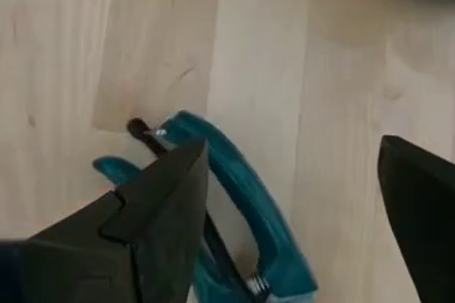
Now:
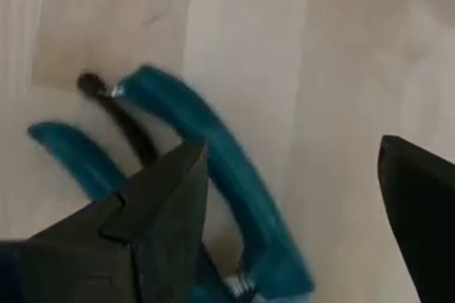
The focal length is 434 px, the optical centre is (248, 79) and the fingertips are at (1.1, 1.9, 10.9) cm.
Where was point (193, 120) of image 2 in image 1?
[219, 154]
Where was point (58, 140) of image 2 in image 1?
[116, 170]
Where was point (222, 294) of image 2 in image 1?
[245, 295]
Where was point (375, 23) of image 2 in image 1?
[358, 68]
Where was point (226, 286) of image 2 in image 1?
[247, 288]
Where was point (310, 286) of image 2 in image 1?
[314, 286]
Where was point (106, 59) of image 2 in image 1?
[149, 107]
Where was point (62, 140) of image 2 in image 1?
[119, 170]
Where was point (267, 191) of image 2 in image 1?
[278, 210]
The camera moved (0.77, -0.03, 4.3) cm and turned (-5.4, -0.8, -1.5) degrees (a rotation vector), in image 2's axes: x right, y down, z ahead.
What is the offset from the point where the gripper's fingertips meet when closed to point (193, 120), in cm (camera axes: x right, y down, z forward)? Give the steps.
Same point in image 1: (219, 154)
Lens distortion: small
Without the rotation = (219, 154) rotated by (5.4, 0.8, 1.5) degrees = (224, 112)
Parallax in x = 224 − 193 = 31 px
Pixels from centre = 224 − 248 = -24 px
Depth = (focal length × move right − pixels from centre × move ahead) / parallax = (434 × 0.77 − (-24) × 4.3) / 31 = (334.18 − (-103.2)) / 31 = 437.38 / 31 = 14.1 cm
Right of the camera = (x − centre x) × depth / focal length = (193 − 248) × 14.1 / 434 = -1.8 cm
Down from the camera = (y − centre y) × depth / focal length = (120 − 79) × 14.1 / 434 = 1.3 cm
Offset = (right, down, depth) − fingertips = (-1.8, 1.3, 14.1) − (1.1, 1.9, 10.9) = (-2.9, -0.6, 3.2) cm
Would the fingertips close on that exact spot? no
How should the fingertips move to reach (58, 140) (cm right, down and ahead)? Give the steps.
Same point in image 1: (116, 170)
Lens distortion: small
Without the rotation = (116, 170) rotated by (5.4, 0.8, 1.5) degrees = (123, 124)
Parallax in x = 123 − 58 = 65 px
Pixels from centre = 123 − 248 = -125 px
Depth = (focal length × move right − pixels from centre × move ahead) / parallax = (434 × 0.77 − (-125) × 4.3) / 65 = (334.18 − (-537.5)) / 65 = 871.68 / 65 = 13.4 cm
Right of the camera = (x − centre x) × depth / focal length = (58 − 248) × 13.4 / 434 = -5.9 cm
Down from the camera = (y − centre y) × depth / focal length = (140 − 79) × 13.4 / 434 = 1.9 cm
Offset = (right, down, depth) − fingertips = (-5.9, 1.9, 13.4) − (1.1, 1.9, 10.9) = (-7.0, 0.0, 2.5) cm
Would the fingertips close on that exact spot? no
